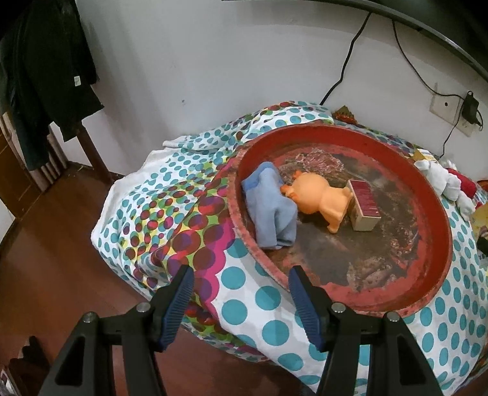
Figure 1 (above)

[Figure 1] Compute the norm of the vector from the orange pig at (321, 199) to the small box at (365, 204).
5.9 centimetres
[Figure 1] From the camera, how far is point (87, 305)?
68.5 centimetres
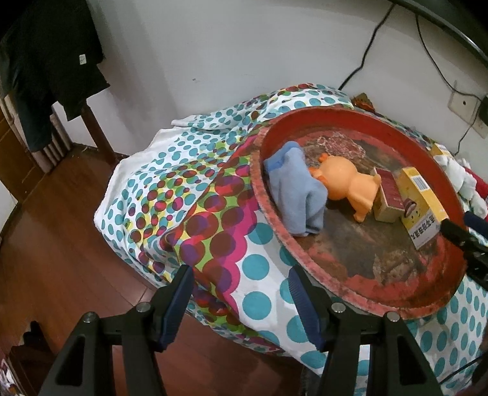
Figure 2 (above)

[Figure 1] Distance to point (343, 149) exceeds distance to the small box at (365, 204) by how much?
13.1 centimetres
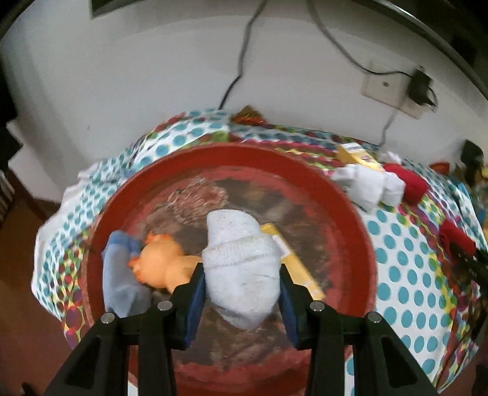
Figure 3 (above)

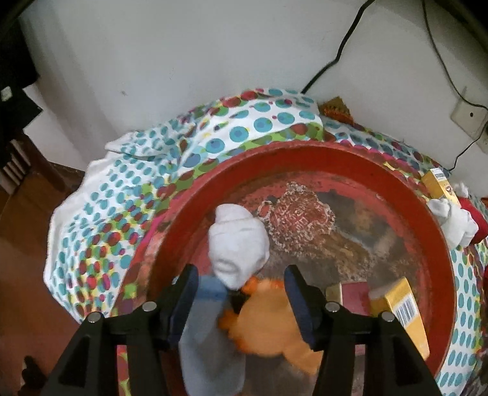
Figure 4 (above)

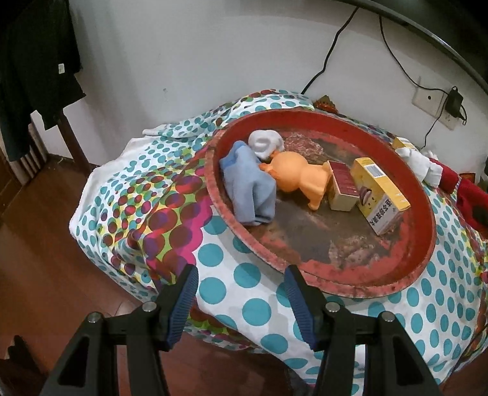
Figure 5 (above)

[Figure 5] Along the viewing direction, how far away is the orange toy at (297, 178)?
21.0 centimetres
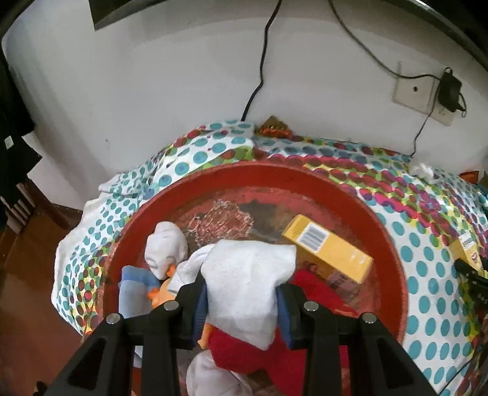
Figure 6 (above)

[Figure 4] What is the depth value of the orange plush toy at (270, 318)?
10.7 centimetres
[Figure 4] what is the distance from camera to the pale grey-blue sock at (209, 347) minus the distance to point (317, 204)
-10.9 centimetres
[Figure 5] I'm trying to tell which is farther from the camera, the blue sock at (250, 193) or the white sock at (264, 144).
the white sock
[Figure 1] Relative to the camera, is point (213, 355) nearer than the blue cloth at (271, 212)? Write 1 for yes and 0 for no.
0
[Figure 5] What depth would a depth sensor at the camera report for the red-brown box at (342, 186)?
21.1 centimetres
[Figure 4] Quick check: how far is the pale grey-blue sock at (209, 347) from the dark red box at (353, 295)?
11.4 centimetres
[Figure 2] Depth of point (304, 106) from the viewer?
35.0 centimetres
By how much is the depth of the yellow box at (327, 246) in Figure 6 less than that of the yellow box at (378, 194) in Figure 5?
2.7 centimetres
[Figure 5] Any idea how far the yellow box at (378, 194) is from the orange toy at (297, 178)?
10.0 centimetres
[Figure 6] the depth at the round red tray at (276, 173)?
26.5 centimetres
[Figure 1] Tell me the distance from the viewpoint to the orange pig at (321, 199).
20.5 centimetres
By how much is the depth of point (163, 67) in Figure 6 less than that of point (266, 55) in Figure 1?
9.2 centimetres
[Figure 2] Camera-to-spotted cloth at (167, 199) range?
36.1 centimetres
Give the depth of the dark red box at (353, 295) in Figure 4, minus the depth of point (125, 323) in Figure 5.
6.3 centimetres
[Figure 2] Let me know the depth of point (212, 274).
16.5 centimetres
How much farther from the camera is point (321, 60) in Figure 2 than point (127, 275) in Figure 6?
20.8 centimetres
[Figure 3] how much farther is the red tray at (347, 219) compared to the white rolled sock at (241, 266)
12.4 centimetres
